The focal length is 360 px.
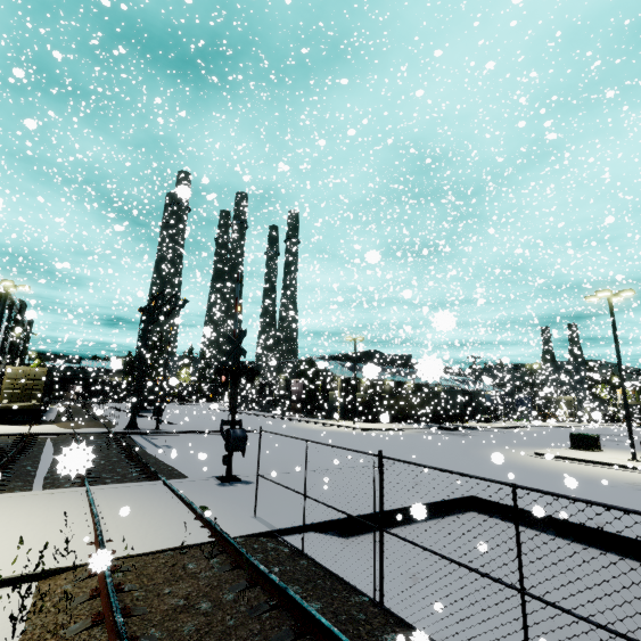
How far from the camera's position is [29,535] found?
6.87 metres

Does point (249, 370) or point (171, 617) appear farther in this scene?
point (249, 370)

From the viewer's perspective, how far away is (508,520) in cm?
1109

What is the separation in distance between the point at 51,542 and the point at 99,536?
946mm

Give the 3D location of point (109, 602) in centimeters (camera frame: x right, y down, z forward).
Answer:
(-278, 373, 475)

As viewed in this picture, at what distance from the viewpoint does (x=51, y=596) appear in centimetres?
516

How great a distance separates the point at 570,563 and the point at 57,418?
1505 inches

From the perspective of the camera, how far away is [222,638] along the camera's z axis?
440 centimetres

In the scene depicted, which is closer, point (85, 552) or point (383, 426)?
point (85, 552)

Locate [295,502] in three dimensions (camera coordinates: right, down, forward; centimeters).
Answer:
(-71, 500, 1003)

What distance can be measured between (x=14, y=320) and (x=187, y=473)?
6823cm

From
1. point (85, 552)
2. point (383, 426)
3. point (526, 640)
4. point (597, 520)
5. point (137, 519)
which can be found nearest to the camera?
point (526, 640)

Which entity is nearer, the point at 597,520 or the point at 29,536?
the point at 29,536

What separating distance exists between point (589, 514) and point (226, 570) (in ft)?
33.1

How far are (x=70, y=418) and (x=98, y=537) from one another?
1198 inches

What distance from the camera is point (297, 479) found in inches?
503

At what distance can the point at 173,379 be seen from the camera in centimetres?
631

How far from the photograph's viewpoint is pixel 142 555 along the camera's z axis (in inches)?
254

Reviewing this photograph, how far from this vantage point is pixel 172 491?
1038 centimetres

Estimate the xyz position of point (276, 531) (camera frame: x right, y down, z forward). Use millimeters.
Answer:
(-984, 4596, 7974)

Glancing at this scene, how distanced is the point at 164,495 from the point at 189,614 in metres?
5.86

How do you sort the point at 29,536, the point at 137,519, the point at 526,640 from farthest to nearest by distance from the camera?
1. the point at 137,519
2. the point at 29,536
3. the point at 526,640

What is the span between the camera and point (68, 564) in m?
5.88
